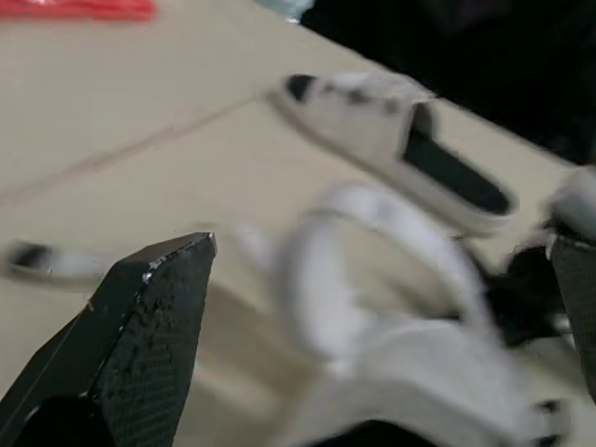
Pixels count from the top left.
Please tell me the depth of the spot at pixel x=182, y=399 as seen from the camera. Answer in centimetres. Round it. Depth: 9cm.
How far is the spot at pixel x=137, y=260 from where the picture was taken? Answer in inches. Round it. I'd estimate 3in.
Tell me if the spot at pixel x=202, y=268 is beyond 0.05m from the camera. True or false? True
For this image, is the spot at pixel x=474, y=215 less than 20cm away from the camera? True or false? False
